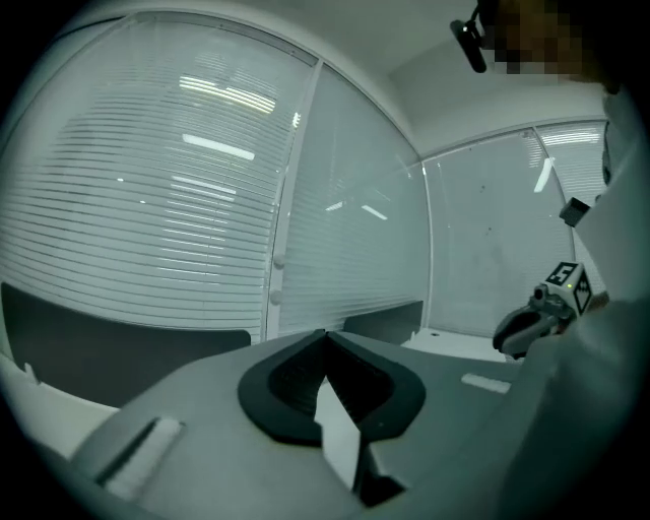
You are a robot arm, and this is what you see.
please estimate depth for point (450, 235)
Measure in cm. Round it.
~101 cm
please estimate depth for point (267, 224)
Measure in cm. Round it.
~37 cm
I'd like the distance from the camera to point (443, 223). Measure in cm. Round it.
~107 cm
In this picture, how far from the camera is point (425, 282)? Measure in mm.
~1049 mm
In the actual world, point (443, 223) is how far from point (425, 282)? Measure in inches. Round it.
~20 in
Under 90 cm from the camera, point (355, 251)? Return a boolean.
True
